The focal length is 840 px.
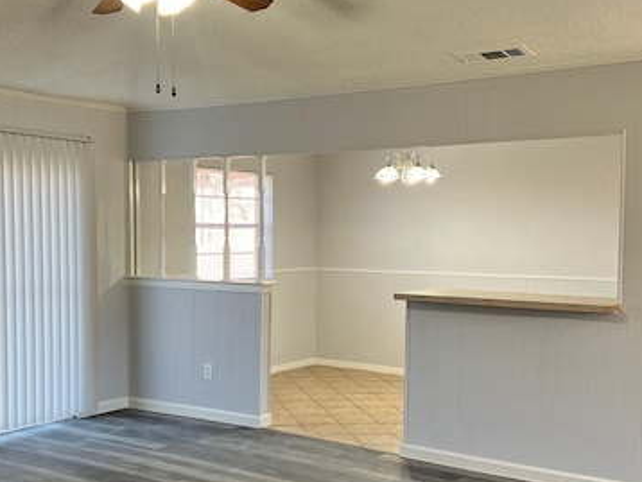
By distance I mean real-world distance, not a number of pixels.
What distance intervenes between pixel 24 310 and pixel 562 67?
12.3 ft

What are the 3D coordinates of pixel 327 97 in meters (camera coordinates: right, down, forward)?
(0.03, -0.93, 5.63)

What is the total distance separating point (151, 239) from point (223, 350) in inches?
49.6

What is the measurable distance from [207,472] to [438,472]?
1354 mm

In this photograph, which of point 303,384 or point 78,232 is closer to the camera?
point 78,232

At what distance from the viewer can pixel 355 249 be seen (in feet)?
28.8

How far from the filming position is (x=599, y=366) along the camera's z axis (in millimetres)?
4620

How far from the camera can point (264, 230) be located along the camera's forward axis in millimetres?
7958

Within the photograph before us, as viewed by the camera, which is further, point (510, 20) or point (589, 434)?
point (589, 434)

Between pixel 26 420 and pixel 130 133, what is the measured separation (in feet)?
7.67

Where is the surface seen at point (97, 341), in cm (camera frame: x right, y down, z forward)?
(-171, 77, 630)

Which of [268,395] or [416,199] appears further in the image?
[416,199]

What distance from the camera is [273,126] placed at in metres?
5.87

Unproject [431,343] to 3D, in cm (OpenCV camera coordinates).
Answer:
(67, 63, 516)

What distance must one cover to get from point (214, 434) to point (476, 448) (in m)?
1.81

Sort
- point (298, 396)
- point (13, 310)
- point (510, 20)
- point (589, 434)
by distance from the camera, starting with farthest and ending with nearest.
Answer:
point (298, 396) → point (13, 310) → point (589, 434) → point (510, 20)

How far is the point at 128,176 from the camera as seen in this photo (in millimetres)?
6570

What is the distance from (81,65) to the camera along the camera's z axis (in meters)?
4.78

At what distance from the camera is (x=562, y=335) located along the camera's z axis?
15.5 ft

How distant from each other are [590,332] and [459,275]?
3579 mm

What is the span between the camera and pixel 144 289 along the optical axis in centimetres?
651

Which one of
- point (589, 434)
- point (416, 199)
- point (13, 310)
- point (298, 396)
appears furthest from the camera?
point (416, 199)

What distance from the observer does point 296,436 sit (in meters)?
5.72
